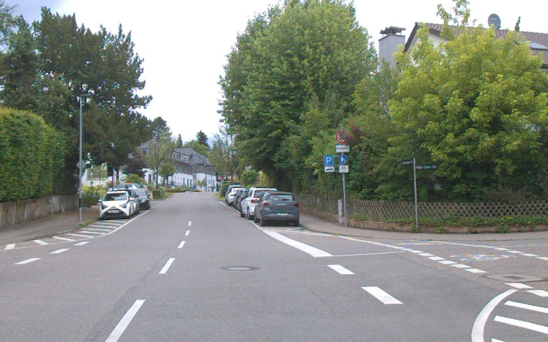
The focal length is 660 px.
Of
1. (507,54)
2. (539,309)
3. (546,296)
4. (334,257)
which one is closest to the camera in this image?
(539,309)

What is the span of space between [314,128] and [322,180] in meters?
3.52

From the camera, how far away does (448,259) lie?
1358 cm

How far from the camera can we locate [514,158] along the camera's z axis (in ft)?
83.3

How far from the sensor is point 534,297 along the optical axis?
29.7ft

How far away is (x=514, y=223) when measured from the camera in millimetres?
23143

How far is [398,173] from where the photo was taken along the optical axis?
26933 mm

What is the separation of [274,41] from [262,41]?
88 cm

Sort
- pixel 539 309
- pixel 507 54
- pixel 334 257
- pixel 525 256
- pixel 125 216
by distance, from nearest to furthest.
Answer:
pixel 539 309, pixel 525 256, pixel 334 257, pixel 507 54, pixel 125 216

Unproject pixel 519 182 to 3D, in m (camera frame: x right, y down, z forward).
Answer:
(9.00, 0.40, 24.43)

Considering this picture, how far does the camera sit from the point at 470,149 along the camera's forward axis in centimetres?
2380

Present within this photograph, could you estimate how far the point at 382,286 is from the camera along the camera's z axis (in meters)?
10.0

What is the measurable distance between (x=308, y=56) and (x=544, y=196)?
21973 millimetres

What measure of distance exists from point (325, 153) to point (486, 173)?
8775 mm

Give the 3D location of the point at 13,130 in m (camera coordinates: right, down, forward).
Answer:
(-10.72, -1.58, 27.05)

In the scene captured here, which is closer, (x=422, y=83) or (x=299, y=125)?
(x=422, y=83)

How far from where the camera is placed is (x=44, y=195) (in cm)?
3355

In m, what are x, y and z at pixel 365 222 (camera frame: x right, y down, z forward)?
(3.75, 2.03, 27.27)

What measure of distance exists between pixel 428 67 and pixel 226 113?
84.1ft

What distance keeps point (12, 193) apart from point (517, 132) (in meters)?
20.1

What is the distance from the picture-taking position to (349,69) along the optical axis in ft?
141

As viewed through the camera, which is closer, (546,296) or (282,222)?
(546,296)

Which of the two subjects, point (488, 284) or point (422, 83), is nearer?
point (488, 284)
